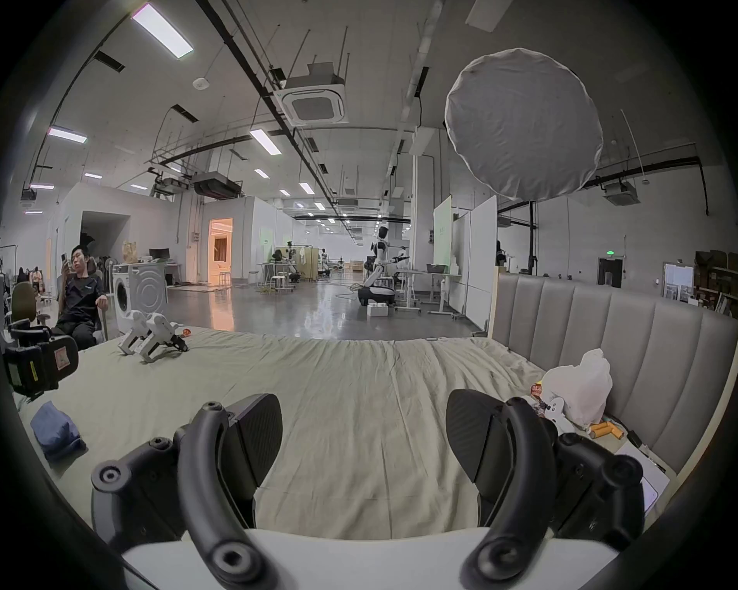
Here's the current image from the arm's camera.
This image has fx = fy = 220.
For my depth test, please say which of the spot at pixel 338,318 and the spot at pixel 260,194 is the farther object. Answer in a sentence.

Of the spot at pixel 338,318 and the spot at pixel 260,194, the one sitting further away is the spot at pixel 260,194.

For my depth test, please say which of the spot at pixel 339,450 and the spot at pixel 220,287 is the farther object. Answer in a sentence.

Of the spot at pixel 339,450 and the spot at pixel 220,287, the one sitting further away is the spot at pixel 220,287.

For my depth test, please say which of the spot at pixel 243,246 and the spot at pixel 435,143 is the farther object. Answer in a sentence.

Of the spot at pixel 243,246 and the spot at pixel 435,143, the one sitting further away is the spot at pixel 243,246.

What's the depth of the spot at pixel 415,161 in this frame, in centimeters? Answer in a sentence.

Measured from the camera, the spot at pixel 415,161 is 550 centimetres away.

